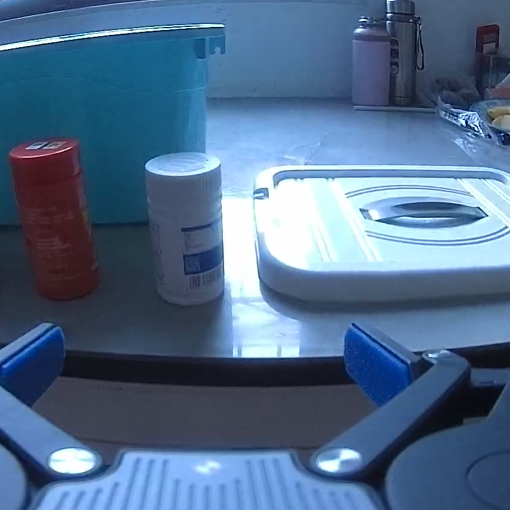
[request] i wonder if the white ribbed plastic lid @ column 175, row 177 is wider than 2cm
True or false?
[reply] True
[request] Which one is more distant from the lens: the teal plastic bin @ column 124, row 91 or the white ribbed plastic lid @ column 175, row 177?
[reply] The teal plastic bin
